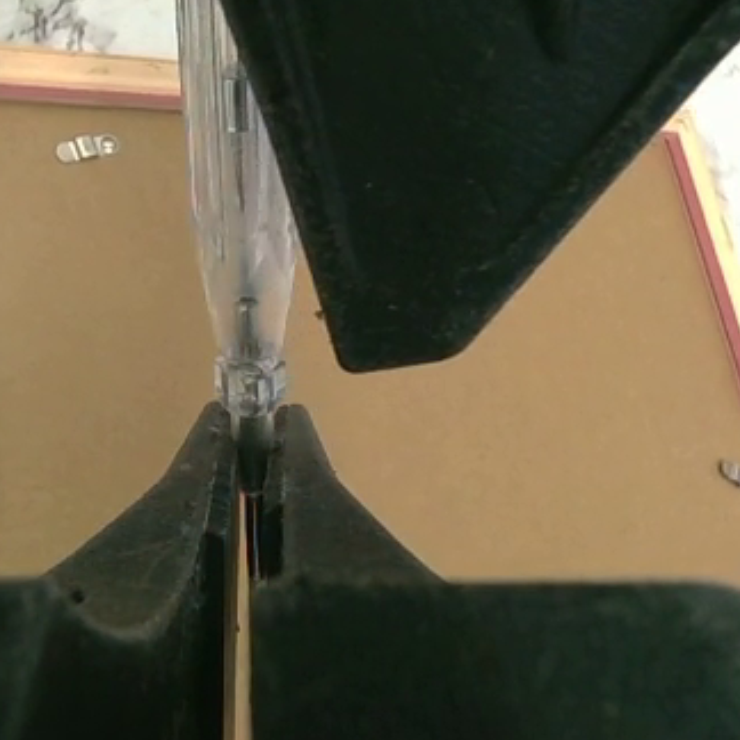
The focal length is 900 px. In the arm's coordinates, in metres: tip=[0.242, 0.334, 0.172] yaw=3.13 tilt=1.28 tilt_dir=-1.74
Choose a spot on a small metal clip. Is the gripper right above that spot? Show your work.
Small metal clip: at (83, 147)
Going straight down, the gripper lands at: (63, 533)
Error right in the picture ~ -0.005 m (as if seen from straight overhead; perspective puts the point's pixel right of the landing spot)
Error up in the picture ~ 0.131 m
Picture right, in the arm's axes = (cos(yaw), sin(yaw)) = (cos(3.13), sin(3.13)) = (-1.000, 0.012)
Picture up, in the arm's axes = (-sin(yaw), cos(yaw)) = (-0.012, -1.000)
Move = error right * picture right + error up * picture up = -0.005 * (-1.000, 0.012) + 0.131 * (-0.012, -1.000) = (0.003, -0.131) m
New position = tip + move = (0.242, 0.334) + (0.003, -0.131) = (0.245, 0.203) m
Distance to move = sqrt(0.003**2 + (-0.131)**2) = 0.131 m
Lined up (within 0.02 m)? 0.131 >= 0.02, so no
